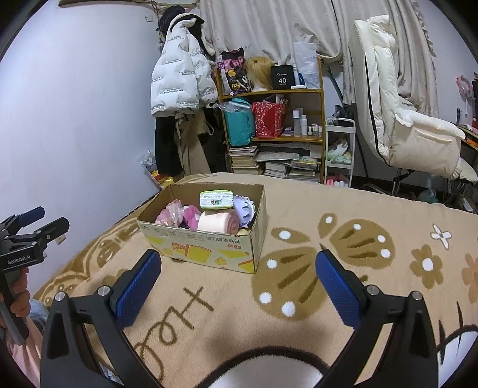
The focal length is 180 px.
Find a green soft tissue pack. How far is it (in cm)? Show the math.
Pixel: (217, 200)
Edge pixels: (199, 199), (233, 199)
Apparent span = 233 − 199 = 34 px
Actual span ≈ 5.4 cm
Distance from the camera = focal length × actual span / apparent span = 180 × 5.4 / 34 = 28.6 cm
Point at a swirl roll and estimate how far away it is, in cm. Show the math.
Pixel: (217, 223)
Edge pixels: (217, 233), (219, 211)
Apparent span = √((219 − 217)² + (233 − 211)²) = 22 px
Actual span ≈ 3.6 cm
Distance from the camera = focal length × actual span / apparent span = 180 × 3.6 / 22 = 29.5 cm
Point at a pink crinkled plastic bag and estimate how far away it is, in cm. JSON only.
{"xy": [170, 215], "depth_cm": 38.9}
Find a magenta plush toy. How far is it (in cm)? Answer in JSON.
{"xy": [192, 215], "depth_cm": 41.2}
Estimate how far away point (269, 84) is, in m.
1.039
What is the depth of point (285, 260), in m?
0.346
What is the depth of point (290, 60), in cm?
93.8
